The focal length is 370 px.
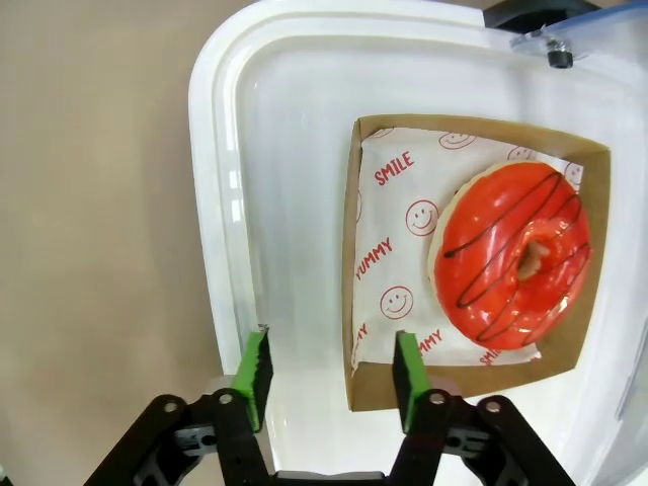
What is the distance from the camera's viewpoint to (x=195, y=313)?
177 mm

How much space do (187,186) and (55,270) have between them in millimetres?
93

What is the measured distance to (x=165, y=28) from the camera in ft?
0.465

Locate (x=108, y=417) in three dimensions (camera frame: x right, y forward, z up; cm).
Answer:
(-13.7, 18.7, -10.5)

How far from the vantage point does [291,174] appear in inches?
6.27

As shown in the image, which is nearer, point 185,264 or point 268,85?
point 268,85

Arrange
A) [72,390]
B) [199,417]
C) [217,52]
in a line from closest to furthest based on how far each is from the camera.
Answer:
[199,417] → [217,52] → [72,390]

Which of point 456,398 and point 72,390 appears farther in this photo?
point 72,390

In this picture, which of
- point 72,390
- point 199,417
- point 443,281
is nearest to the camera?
point 199,417

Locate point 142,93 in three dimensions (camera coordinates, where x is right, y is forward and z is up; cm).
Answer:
(-8.7, 14.8, 7.5)

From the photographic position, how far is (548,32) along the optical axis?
106 millimetres

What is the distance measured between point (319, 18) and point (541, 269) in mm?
152

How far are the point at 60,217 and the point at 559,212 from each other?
249 millimetres

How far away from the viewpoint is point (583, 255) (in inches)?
6.00

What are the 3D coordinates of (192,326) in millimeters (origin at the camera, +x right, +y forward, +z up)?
(-68, 179, -39)

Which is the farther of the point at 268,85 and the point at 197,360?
the point at 197,360

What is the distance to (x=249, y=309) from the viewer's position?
0.505 ft

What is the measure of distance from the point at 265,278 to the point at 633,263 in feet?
0.843

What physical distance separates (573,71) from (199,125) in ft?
0.656

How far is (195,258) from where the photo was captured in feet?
0.560

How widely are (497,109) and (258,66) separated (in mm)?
119

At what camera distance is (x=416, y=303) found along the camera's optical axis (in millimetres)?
183

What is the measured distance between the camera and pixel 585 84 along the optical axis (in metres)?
0.163
